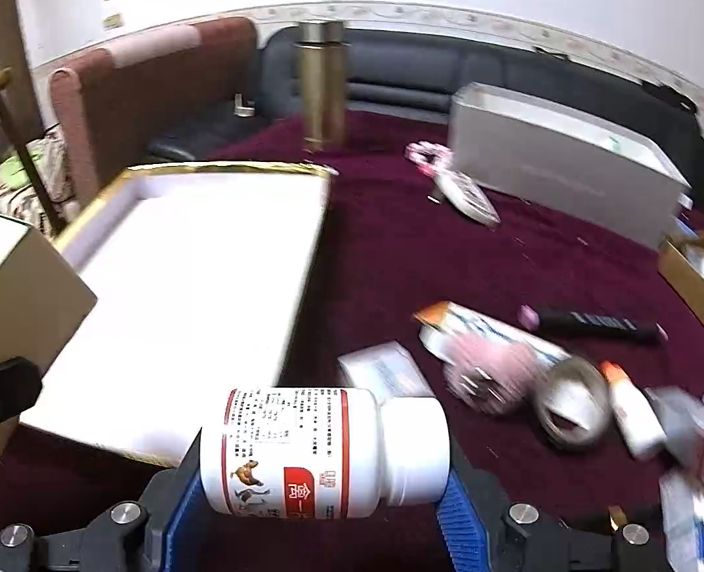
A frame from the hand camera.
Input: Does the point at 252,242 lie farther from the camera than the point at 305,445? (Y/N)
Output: Y
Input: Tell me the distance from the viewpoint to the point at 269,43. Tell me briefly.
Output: Maybe 1.44 m.
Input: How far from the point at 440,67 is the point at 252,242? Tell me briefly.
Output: Straight line: 1.26 m.
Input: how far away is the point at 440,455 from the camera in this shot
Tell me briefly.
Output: Roughly 0.09 m from the viewpoint.
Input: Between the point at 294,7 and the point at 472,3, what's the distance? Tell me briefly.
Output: Around 0.76 m.
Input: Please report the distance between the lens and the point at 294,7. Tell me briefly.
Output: Around 1.49 m.
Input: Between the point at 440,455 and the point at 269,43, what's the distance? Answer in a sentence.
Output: The distance is about 1.75 m.
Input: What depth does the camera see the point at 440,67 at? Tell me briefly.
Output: Looks like 1.27 m.
